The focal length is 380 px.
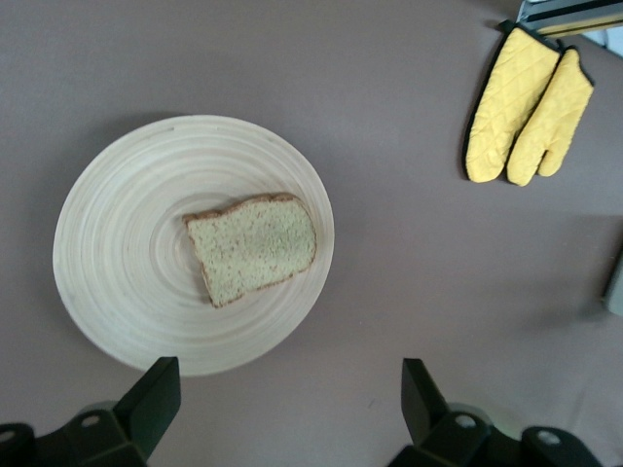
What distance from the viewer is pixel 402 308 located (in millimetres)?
634

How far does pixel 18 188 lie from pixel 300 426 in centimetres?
50.5

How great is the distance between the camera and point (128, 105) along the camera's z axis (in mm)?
377

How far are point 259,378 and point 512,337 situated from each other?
1.914ft

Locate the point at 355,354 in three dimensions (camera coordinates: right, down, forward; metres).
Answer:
(0.067, 0.192, 0.618)

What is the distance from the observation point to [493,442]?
0.327 ft

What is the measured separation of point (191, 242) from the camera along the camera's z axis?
1.432 feet

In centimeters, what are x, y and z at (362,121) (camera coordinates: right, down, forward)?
(6.4, -15.5, 50.0)

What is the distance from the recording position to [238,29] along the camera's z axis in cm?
40.0

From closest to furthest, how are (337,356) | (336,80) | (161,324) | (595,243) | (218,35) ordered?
(218,35) < (161,324) < (336,80) < (337,356) < (595,243)

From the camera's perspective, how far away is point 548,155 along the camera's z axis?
0.666 meters

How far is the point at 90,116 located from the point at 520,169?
623 millimetres

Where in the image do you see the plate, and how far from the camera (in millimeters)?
(118, 244), 389 millimeters

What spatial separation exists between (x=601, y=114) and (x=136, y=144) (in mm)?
838

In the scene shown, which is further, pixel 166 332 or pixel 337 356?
pixel 337 356

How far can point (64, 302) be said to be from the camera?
367mm

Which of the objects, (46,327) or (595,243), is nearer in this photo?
(46,327)

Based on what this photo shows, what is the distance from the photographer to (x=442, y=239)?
2.069 feet
